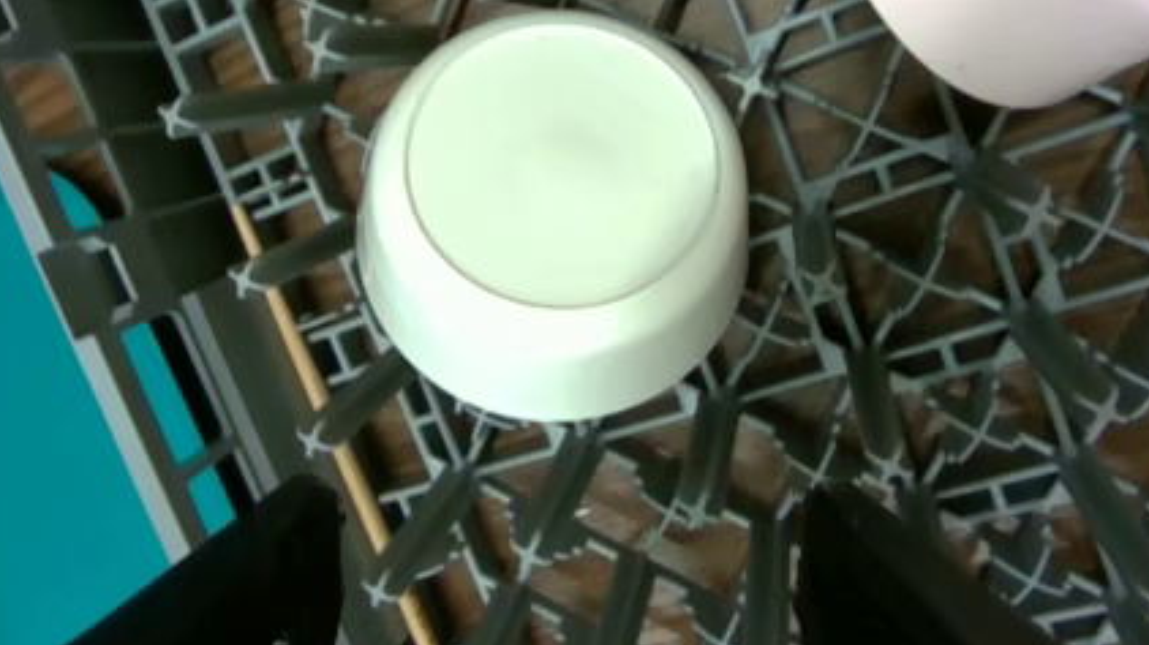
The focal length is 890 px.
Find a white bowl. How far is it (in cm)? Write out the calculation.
Location: (554, 200)
Endpoints: (551, 14), (551, 420)
Size in pixels = 420 − 14 = 406 px
Actual size ≈ 11.0 cm
Distance from the camera = focal length × actual size ÷ size in pixels = 890 × 11.0 ÷ 406 = 24.1 cm
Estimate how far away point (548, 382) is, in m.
0.23
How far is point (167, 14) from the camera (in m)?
0.34
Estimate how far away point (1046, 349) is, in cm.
25.0
